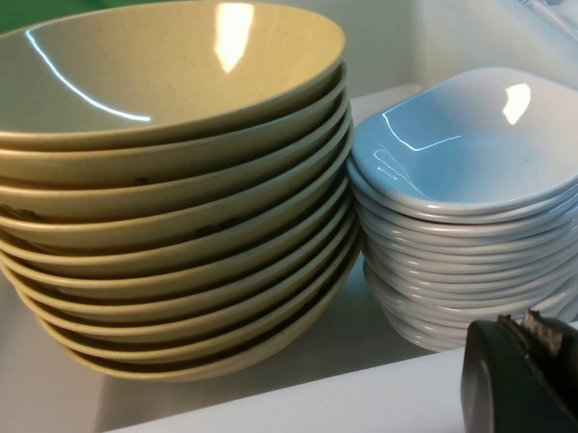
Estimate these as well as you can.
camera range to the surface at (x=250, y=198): 21.7 cm.
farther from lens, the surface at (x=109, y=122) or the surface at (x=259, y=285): The surface at (x=109, y=122).
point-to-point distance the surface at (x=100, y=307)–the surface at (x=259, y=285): 6.8 cm.
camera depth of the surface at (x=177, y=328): 23.6 cm.
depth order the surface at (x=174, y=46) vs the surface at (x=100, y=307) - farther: The surface at (x=174, y=46).
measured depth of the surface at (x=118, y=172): 19.7 cm.
